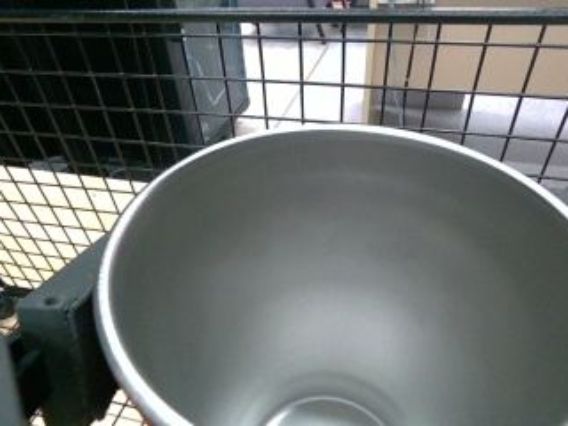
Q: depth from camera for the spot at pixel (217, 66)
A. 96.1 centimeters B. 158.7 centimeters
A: B
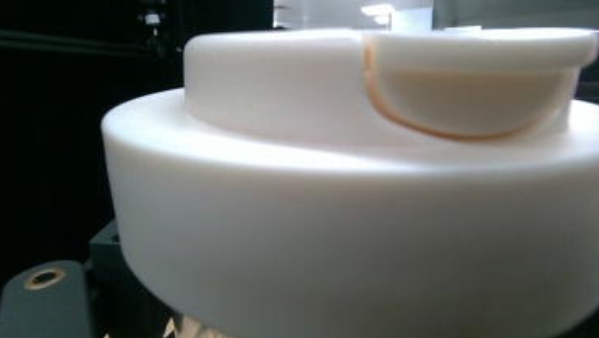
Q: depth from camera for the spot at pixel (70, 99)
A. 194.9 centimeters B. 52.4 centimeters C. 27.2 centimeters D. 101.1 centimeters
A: D
